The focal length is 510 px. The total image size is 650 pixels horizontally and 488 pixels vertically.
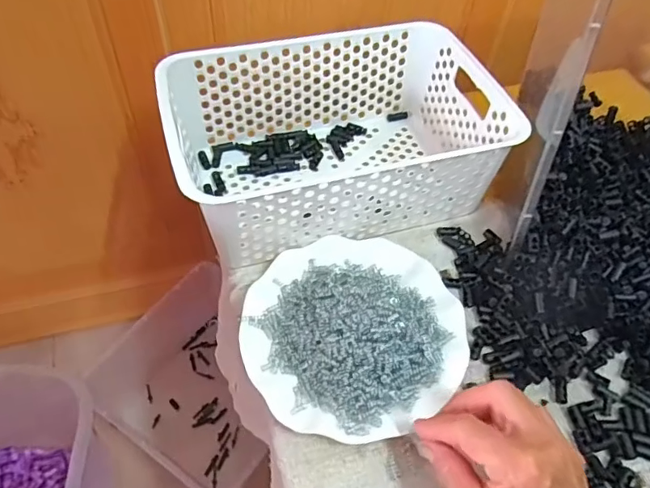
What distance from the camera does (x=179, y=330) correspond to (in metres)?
0.948

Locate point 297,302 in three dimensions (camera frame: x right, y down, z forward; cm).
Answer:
(-2.4, 5.0, 43.8)

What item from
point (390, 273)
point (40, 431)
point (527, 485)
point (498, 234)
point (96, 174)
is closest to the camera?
point (527, 485)

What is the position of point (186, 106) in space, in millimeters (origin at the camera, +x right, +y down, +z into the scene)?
(-143, -143, 532)

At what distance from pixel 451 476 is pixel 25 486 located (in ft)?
2.382

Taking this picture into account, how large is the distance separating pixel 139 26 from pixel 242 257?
298mm

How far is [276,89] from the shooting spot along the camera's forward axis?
55.5 cm

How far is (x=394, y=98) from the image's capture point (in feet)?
2.000

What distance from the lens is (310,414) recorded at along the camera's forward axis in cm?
38.5

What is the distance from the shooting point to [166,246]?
838 mm

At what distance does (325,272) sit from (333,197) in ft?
0.237

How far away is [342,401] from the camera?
38.7cm

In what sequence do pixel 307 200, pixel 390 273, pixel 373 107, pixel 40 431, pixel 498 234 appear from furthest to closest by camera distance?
pixel 40 431 → pixel 373 107 → pixel 498 234 → pixel 390 273 → pixel 307 200

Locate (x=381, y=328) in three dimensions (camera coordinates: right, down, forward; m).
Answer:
(0.044, 0.066, 0.399)

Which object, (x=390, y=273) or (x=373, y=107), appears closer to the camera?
(x=390, y=273)

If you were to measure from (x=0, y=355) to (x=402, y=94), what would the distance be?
0.848 meters

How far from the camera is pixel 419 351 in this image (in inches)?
16.03

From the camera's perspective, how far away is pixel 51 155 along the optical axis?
25.90 inches

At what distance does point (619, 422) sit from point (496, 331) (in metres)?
0.112

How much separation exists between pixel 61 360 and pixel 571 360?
0.867 meters

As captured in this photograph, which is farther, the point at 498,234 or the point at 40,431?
the point at 40,431

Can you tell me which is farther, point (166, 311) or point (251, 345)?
point (166, 311)

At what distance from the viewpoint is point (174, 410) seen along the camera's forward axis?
0.894 metres
